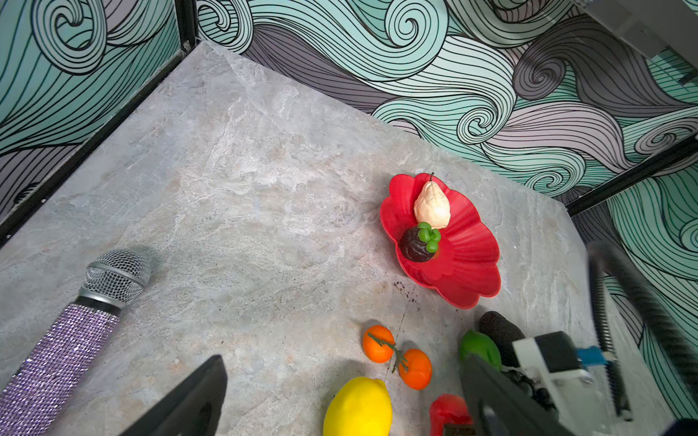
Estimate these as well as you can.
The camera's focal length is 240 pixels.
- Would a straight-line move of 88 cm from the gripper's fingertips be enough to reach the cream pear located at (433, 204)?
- Yes
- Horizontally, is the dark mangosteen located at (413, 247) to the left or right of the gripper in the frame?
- Right
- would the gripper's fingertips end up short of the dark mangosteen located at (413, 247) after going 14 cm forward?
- Yes
